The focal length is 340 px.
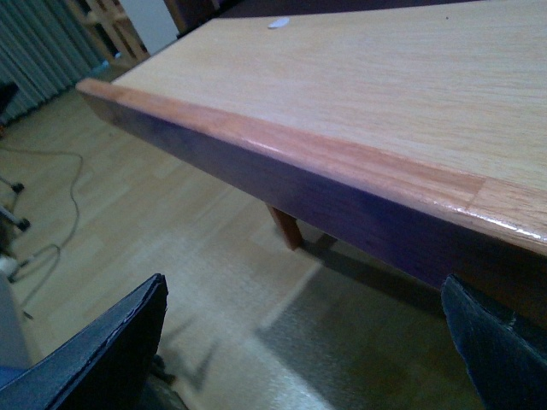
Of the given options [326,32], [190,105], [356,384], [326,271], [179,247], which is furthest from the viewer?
[179,247]

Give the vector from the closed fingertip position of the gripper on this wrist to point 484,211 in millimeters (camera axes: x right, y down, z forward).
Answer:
(58, -22, 5)

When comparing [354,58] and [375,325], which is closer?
[354,58]

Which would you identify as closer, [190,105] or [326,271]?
[190,105]

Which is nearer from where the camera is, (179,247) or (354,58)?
(354,58)

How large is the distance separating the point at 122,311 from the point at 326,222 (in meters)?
0.109

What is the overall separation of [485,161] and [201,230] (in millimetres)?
1220

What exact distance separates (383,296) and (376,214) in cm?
81.7

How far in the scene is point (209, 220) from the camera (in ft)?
4.344

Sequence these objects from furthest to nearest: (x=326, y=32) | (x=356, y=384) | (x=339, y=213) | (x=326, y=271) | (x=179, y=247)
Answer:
(x=179, y=247)
(x=326, y=271)
(x=356, y=384)
(x=326, y=32)
(x=339, y=213)

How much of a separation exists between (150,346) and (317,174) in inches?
3.74

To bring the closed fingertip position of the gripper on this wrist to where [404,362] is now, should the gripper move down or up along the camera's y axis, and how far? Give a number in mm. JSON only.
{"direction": "down", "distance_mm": 326}

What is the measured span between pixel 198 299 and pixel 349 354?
488 millimetres

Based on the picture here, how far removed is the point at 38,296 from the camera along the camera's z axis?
134.4 centimetres

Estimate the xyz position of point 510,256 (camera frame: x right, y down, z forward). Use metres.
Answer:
(0.071, 0.014, 0.101)

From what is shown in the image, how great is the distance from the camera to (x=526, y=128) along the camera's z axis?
0.478ft

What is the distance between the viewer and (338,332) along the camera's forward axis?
0.854 metres

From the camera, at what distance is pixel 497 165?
0.138 m

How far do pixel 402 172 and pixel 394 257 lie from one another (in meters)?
0.038

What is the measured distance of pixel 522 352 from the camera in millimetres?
72

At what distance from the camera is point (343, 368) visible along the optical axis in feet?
2.605

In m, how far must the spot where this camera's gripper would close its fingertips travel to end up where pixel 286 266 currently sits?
0.954

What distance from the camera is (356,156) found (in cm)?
14.5

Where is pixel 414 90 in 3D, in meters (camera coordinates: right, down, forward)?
(0.082, -0.069, 0.197)

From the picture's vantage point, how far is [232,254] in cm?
115.2

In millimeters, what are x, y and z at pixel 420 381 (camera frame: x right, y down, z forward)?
(319, 374, 731)

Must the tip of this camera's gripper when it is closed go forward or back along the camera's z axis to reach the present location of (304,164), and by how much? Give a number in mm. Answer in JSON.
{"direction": "forward", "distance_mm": 55}
